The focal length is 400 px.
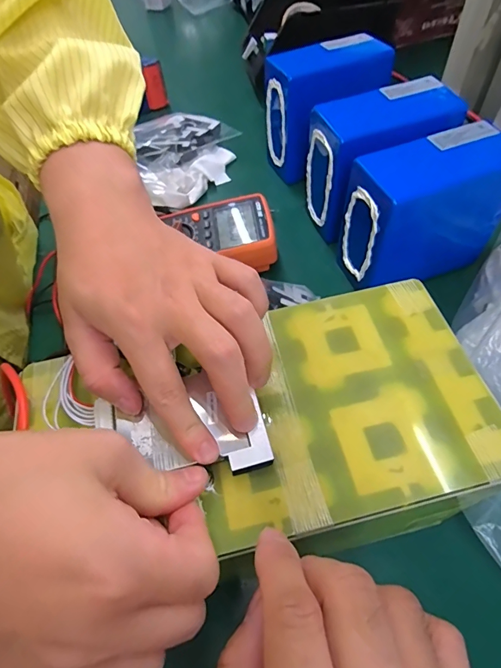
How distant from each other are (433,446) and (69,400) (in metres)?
0.212

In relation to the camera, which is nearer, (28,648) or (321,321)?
(28,648)

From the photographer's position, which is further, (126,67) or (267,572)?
(126,67)

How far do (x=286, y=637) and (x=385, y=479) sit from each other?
0.106 m

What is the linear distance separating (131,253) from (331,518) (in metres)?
0.176

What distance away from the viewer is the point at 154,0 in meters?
1.025

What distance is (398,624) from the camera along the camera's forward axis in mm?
144

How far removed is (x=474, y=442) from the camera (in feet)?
0.734

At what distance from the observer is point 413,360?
25.3 centimetres

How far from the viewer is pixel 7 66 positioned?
0.258 m

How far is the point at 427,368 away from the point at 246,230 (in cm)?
28.1

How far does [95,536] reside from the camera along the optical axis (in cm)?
13.8

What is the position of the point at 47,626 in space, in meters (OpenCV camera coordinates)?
(-0.067, 0.096, 0.133)

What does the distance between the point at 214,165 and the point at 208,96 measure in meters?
0.429

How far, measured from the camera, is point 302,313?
0.279 metres

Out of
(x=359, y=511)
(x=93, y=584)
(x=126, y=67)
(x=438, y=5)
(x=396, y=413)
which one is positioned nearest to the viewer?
(x=93, y=584)

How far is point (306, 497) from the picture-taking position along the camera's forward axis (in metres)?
0.214

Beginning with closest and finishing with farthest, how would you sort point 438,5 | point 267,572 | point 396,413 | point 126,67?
point 267,572, point 396,413, point 126,67, point 438,5

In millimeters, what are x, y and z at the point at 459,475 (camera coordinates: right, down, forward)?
(111, 75, 214)

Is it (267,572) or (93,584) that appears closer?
(93,584)

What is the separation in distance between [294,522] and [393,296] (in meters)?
0.163

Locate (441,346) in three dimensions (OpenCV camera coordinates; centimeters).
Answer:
(12.2, 0.8, 25.7)

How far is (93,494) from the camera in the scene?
150 mm
